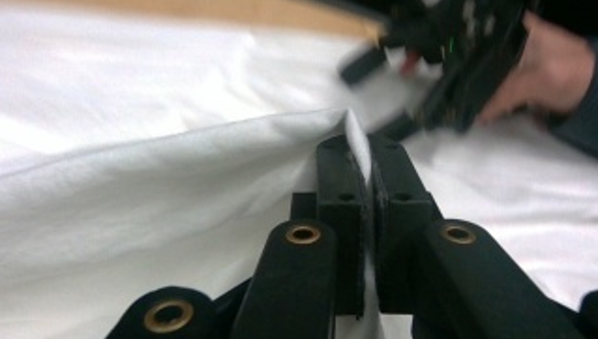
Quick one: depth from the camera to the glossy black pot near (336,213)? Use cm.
no glossy black pot in view

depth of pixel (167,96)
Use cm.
33.9

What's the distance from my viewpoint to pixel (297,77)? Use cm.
35.8

